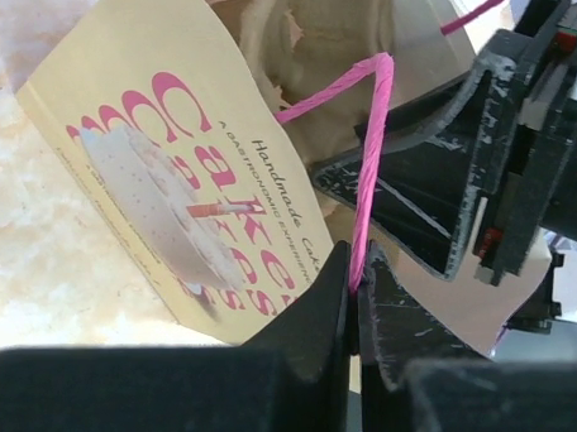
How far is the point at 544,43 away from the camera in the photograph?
153mm

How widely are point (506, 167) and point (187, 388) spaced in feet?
0.534

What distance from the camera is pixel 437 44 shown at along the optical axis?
0.247 m

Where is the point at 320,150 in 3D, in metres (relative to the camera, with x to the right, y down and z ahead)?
(0.016, -0.032, 0.269)

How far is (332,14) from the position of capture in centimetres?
25.3

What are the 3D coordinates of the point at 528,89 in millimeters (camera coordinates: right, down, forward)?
(70, -37, 151)

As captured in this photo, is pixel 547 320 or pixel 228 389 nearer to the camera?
pixel 228 389

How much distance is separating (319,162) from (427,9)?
0.086 m

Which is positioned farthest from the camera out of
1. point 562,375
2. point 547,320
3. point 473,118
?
point 547,320

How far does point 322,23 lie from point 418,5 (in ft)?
0.154

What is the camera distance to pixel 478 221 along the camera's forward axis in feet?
0.671

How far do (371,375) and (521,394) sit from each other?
0.012m

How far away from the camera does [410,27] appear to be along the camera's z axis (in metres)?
0.246

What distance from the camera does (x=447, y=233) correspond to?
212mm

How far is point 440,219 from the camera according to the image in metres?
0.212

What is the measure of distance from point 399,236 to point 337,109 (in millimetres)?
71

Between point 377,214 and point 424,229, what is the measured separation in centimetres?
2.4

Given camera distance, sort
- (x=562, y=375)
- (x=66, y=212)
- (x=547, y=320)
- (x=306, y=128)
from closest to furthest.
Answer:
(x=562, y=375) → (x=306, y=128) → (x=66, y=212) → (x=547, y=320)

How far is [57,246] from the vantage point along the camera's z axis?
1.332ft

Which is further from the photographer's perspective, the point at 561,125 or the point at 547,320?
the point at 547,320

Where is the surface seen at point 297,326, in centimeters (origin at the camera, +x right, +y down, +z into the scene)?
(0.2, 1.8, 8.9)

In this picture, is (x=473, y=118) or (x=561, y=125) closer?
(x=561, y=125)

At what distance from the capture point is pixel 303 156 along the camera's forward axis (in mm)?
270
